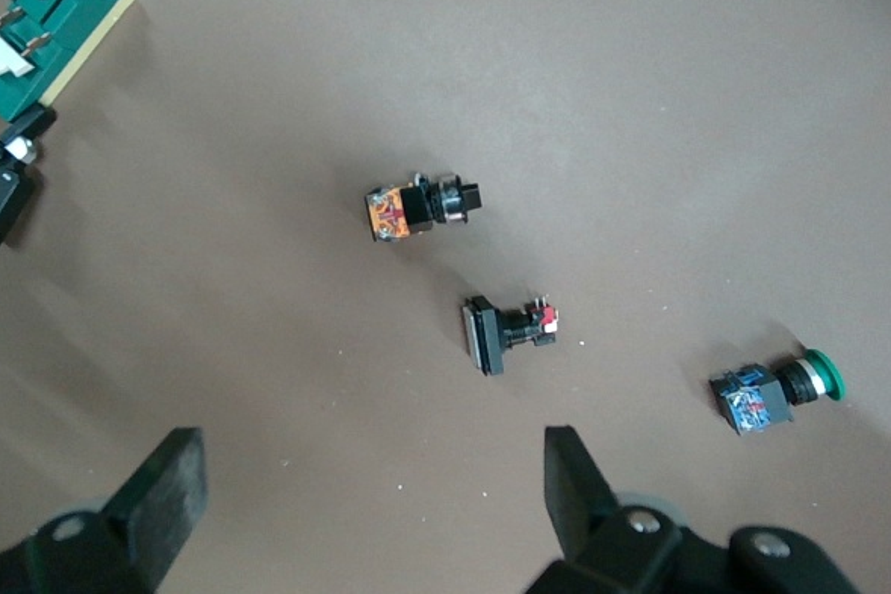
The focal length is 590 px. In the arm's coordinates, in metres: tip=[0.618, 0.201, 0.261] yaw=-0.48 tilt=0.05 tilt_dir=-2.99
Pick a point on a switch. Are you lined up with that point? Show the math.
Switch: pixel (53, 21)
Going straight down, the gripper lands at: (408, 260)
Gap right in the picture: about -0.220 m
Gap up in the picture: about 0.165 m
Picture right, in the arm's axes = (cos(yaw), sin(yaw)) = (cos(-0.48), sin(-0.48)) = (0.887, -0.462)
Picture up, in the arm's axes = (-sin(yaw), cos(yaw)) = (0.462, 0.887)
Move = gap right * picture right + gap up * picture up = -0.220 * (0.887, -0.462) + 0.165 * (0.462, 0.887) = (-0.119, 0.248) m
Goal = tip + move = (0.618, 0.201) + (-0.119, 0.248) = (0.499, 0.449) m
Distance to move = sqrt((-0.119)^2 + 0.248^2) = 0.275 m
Lined up (within 0.02 m)? 0.275 >= 0.02, so no
